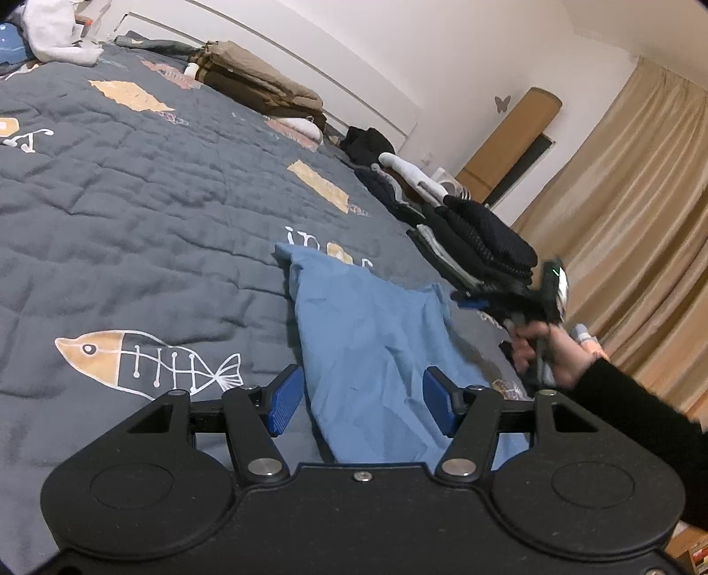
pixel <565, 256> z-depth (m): 1.497
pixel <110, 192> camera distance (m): 0.247
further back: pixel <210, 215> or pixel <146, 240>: pixel <210, 215>
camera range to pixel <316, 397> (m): 0.232
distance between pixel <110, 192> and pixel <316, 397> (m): 0.280
